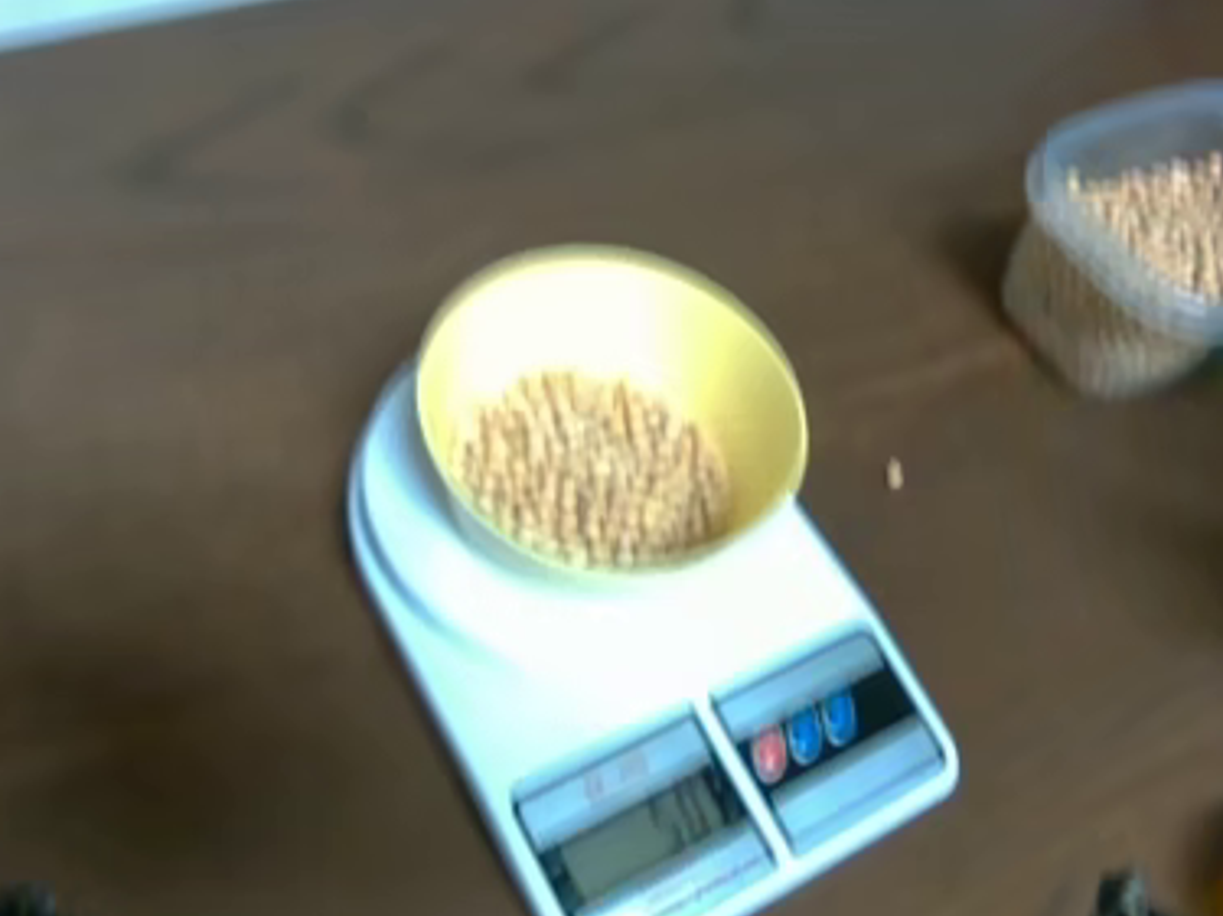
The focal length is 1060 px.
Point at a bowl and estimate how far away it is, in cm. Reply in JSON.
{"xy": [572, 308], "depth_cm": 34.8}
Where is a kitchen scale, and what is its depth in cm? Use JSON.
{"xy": [689, 722], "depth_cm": 33.8}
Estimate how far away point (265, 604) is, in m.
0.36
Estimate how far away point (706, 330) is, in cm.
34.9
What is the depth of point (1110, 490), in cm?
44.9
